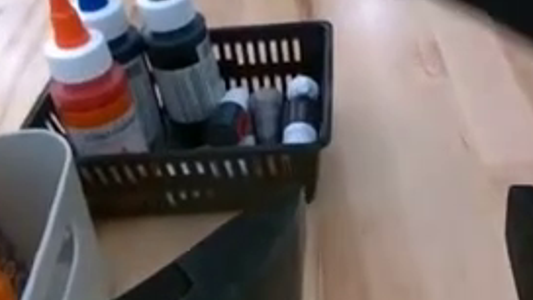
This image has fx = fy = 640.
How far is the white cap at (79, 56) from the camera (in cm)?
27.1
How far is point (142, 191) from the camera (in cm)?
31.2
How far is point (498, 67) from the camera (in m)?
0.419
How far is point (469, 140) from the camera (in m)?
0.365
